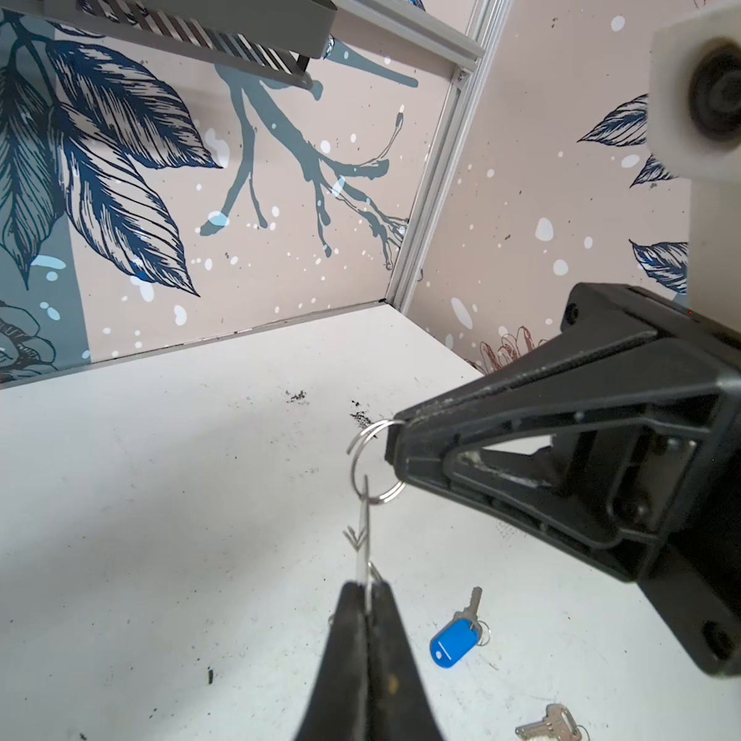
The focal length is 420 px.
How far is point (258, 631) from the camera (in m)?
0.317
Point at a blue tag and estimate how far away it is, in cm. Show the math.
Pixel: (454, 641)
Edges: (433, 660), (472, 625)
Apparent span = √((472 − 433)² + (660 − 625)²) = 52 px
Real span ≈ 4.3 cm
Distance from the camera = focal length × real span ÷ apparent span = 420 × 4.3 ÷ 52 = 34.7 cm
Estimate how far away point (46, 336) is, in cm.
47.1
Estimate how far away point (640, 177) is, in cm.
55.9
